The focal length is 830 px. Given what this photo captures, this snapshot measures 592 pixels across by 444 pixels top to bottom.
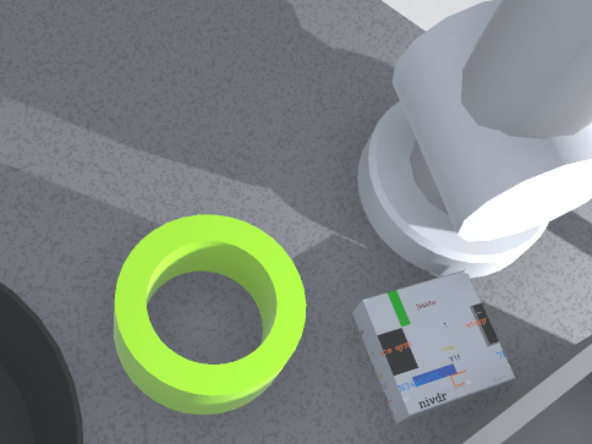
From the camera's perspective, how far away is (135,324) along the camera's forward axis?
0.464 meters

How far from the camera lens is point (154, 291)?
1.716ft

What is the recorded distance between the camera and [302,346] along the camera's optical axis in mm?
531

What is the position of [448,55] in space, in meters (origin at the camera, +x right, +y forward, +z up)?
(0.090, 0.493, 0.098)

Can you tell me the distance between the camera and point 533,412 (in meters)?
0.463

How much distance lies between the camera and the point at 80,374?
0.494 m

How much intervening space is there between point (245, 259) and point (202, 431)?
106 millimetres

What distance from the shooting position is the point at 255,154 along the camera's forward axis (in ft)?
1.919

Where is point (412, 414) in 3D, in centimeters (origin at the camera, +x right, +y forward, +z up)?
(7.0, 50.0, -11.6)

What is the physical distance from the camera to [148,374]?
0.459 meters

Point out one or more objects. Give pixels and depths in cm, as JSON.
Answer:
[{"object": "box", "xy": [432, 345], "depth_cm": 52.1}]

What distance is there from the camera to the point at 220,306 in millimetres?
531
